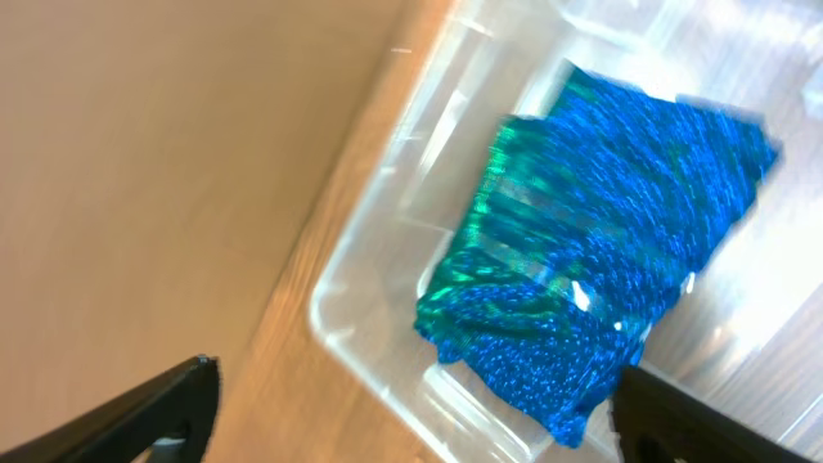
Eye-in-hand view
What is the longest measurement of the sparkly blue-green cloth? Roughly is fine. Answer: Approximately 23 centimeters
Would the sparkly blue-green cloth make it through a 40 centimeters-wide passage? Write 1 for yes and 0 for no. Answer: 1
